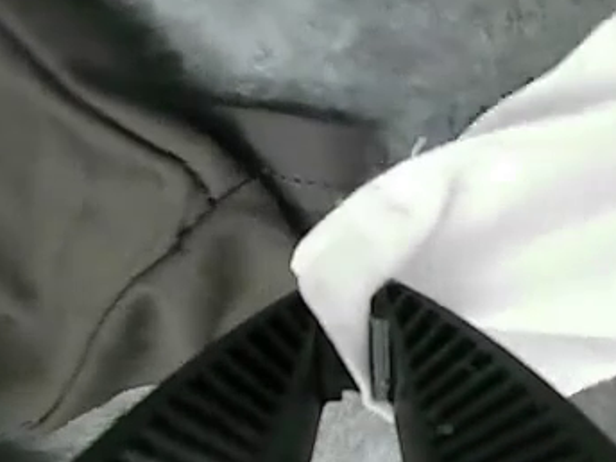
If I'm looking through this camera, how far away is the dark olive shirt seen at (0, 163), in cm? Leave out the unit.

13

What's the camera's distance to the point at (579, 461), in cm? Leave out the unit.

9

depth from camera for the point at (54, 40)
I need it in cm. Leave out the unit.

12

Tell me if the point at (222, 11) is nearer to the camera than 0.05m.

No.

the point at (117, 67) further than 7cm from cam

Yes.

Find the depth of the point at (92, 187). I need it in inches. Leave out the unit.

6

